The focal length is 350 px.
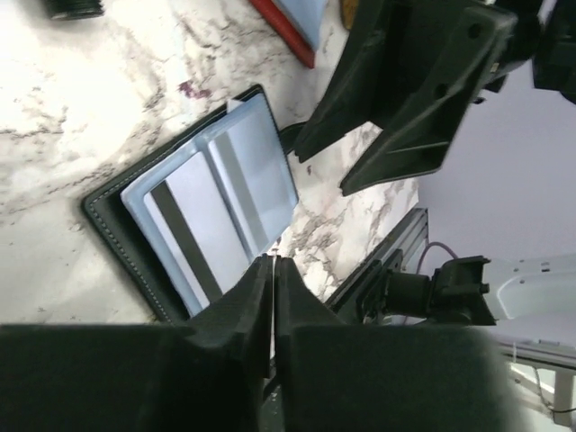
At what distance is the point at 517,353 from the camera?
2.350 ft

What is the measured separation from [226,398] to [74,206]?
13.2 centimetres

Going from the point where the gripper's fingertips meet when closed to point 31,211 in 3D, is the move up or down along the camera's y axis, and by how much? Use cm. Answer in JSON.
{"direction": "up", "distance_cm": 2.3}

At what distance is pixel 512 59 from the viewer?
0.258m

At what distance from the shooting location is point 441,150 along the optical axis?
24.0 cm

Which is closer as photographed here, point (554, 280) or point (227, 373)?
point (227, 373)

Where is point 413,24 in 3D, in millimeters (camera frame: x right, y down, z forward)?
(78, -124, 221)

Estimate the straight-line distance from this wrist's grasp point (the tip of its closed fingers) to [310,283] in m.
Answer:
0.199

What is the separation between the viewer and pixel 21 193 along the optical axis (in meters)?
0.135

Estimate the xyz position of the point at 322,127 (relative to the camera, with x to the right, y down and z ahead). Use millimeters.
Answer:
(22, -65, 248)

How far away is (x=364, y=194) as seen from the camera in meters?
0.463

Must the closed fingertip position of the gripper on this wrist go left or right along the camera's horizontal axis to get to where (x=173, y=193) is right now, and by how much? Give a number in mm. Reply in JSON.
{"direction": "left", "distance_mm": 54}

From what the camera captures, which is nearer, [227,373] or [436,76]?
[227,373]

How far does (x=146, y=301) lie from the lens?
0.604 feet

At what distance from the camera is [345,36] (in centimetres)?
38.7

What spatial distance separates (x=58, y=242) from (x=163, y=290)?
0.056 metres

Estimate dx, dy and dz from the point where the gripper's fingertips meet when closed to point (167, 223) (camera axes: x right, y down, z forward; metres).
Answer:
(-0.056, -0.017, 0.030)

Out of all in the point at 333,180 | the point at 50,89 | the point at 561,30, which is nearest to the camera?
the point at 50,89

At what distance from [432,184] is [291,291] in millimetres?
712

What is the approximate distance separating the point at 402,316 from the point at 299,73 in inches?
15.98

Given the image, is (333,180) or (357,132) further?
(357,132)

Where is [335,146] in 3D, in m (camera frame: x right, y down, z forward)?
(0.047, -0.079, 0.379)

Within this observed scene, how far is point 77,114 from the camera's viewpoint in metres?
0.151

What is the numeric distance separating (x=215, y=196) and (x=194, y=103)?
57 millimetres

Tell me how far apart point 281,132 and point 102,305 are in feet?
0.593

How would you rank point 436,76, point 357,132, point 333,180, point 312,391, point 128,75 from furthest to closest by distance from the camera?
point 357,132 > point 333,180 > point 436,76 > point 128,75 > point 312,391

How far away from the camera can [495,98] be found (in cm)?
64.1
